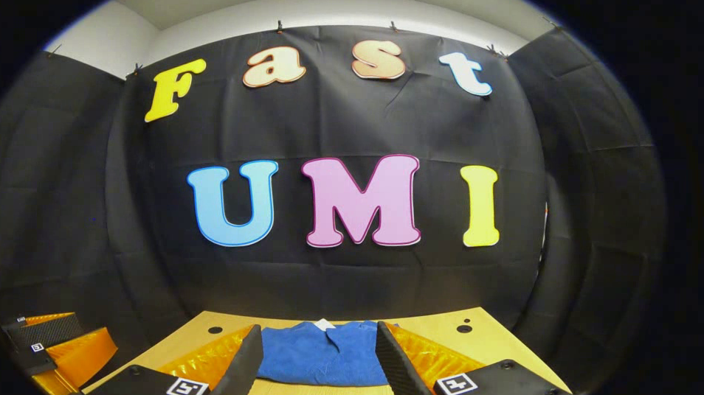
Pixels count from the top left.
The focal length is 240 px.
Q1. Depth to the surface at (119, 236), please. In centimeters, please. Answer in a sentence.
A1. In camera coordinates, the surface at (119, 236) has a depth of 54.8 centimeters.

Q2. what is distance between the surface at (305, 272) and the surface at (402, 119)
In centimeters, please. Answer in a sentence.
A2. As the crow flies, the surface at (305, 272) to the surface at (402, 119) is 66.9 centimeters.

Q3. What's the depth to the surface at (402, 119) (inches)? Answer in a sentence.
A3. The estimated depth of the surface at (402, 119) from the camera is 29.6 inches.

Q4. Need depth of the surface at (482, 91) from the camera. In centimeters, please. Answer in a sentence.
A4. The surface at (482, 91) sits 77.9 centimeters from the camera.

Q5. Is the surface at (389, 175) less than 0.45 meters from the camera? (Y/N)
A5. N.

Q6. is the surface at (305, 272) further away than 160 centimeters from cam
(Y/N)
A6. N.

